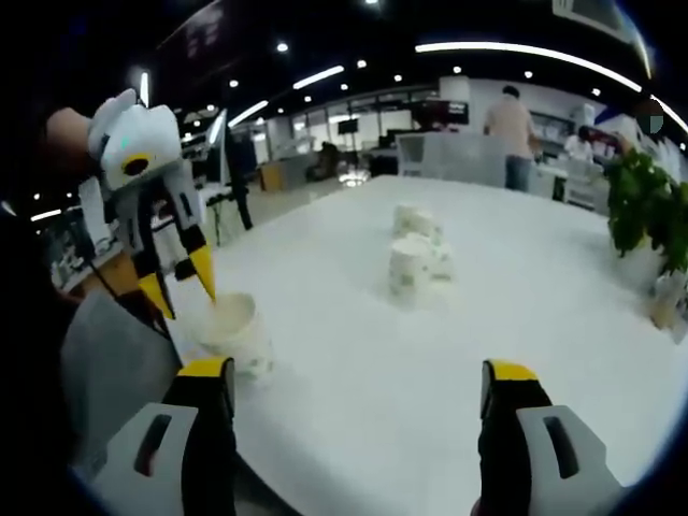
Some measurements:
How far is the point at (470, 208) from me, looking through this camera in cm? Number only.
66

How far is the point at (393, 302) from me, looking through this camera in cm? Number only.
32

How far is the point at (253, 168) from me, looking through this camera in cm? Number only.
518

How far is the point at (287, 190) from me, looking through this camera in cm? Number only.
502

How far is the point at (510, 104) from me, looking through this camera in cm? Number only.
145

